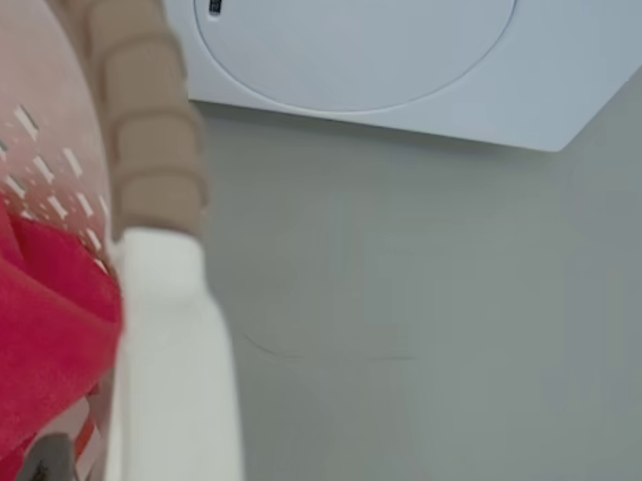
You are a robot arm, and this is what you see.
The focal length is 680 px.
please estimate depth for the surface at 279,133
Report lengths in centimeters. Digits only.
24.9
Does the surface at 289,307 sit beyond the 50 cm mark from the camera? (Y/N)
N
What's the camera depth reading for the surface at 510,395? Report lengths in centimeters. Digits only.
23.6
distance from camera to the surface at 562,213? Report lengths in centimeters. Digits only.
25.5
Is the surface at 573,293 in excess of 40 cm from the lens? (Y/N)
N
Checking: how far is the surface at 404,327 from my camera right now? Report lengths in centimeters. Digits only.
23.7
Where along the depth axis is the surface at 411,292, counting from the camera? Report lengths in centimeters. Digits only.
24.1
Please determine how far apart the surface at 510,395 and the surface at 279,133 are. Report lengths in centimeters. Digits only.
11.3
